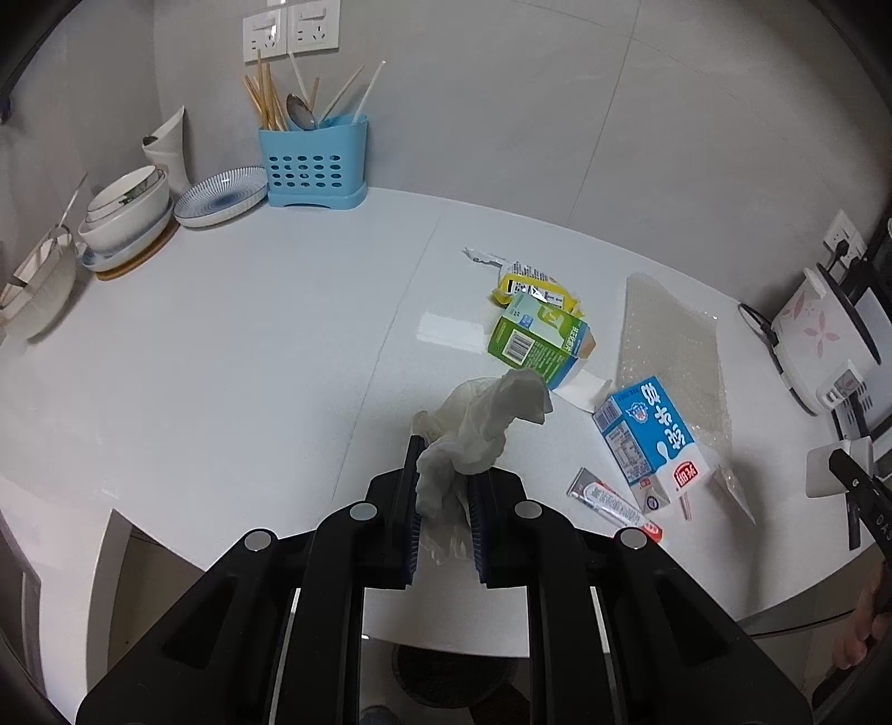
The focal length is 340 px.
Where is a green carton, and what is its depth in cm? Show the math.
Pixel: (537, 336)
Edges: (500, 317), (577, 361)
Apparent size = sqrt((577 - 500)**2 + (361 - 317)**2) = 89 px
True size ~ 7.7 cm
Distance from the camera = focal length * true size / apparent size = 340 * 7.7 / 89 = 29.4 cm
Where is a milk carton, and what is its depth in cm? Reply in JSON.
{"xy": [655, 449], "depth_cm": 23.9}
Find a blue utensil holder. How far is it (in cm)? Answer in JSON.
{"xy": [317, 167], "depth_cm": 39.8}
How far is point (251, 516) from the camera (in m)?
0.21
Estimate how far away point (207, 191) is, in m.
0.45
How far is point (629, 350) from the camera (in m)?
0.35
